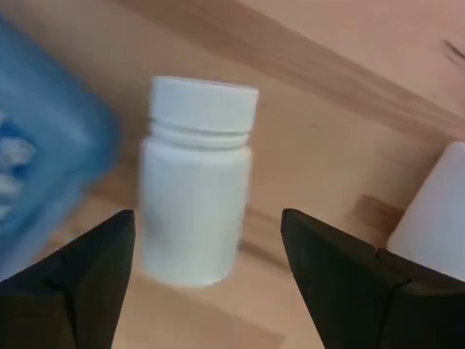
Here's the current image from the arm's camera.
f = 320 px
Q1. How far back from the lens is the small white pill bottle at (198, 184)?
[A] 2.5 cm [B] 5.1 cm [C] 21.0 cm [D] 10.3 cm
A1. [D] 10.3 cm

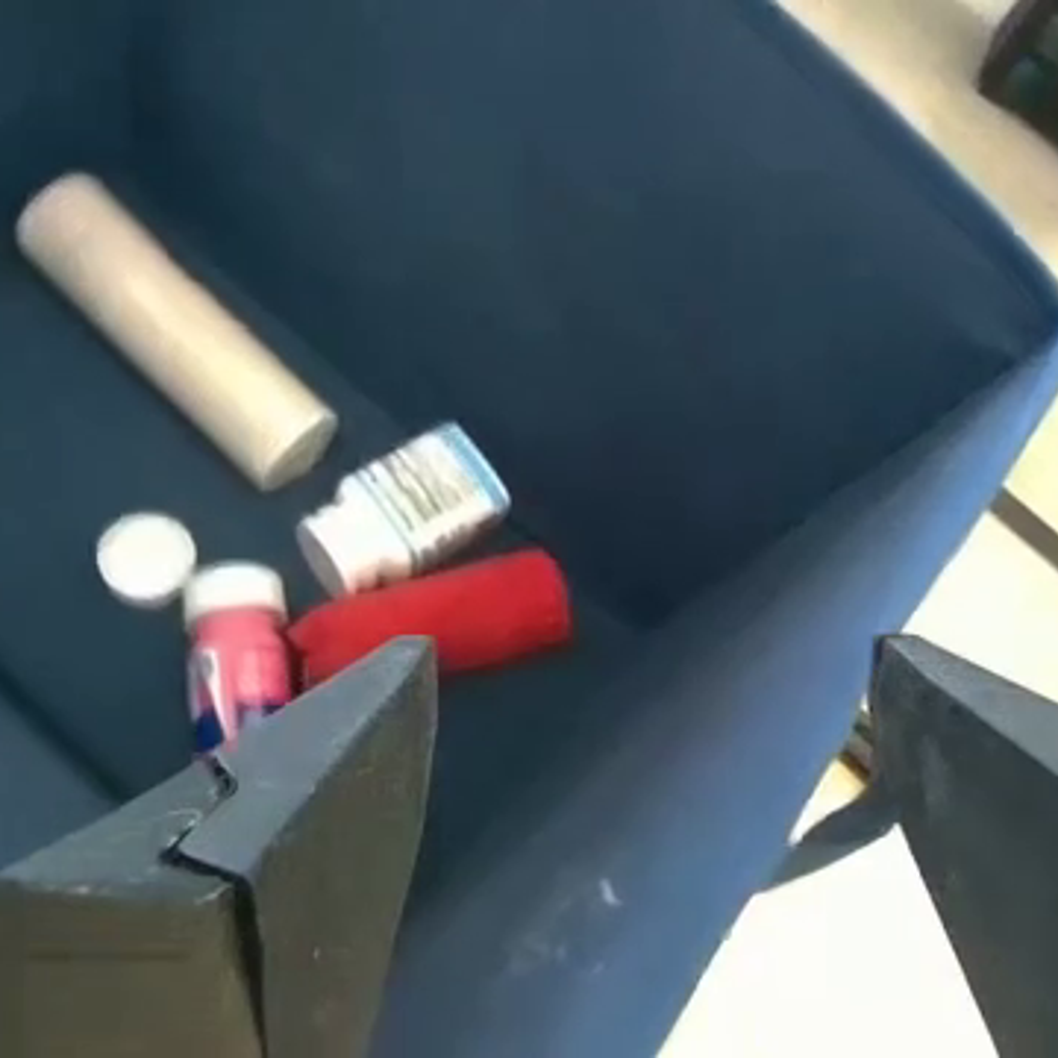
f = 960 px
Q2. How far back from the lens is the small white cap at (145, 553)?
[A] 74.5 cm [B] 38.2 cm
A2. [B] 38.2 cm

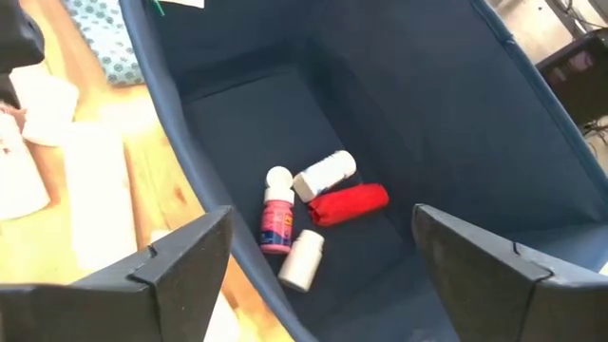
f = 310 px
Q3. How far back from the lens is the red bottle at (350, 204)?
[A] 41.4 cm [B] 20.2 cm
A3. [A] 41.4 cm

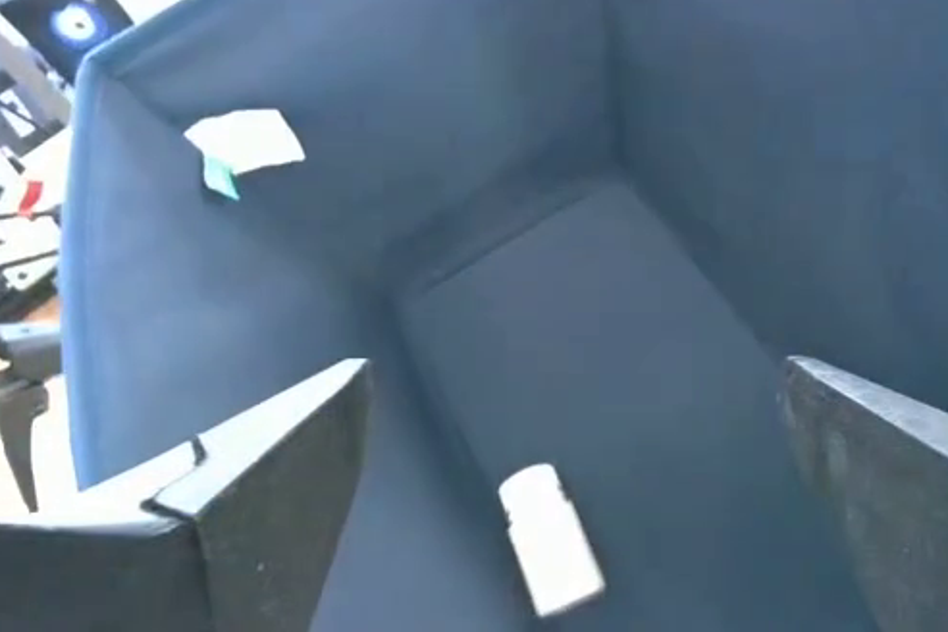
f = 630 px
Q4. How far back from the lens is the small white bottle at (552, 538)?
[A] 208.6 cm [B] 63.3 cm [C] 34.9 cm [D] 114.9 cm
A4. [C] 34.9 cm

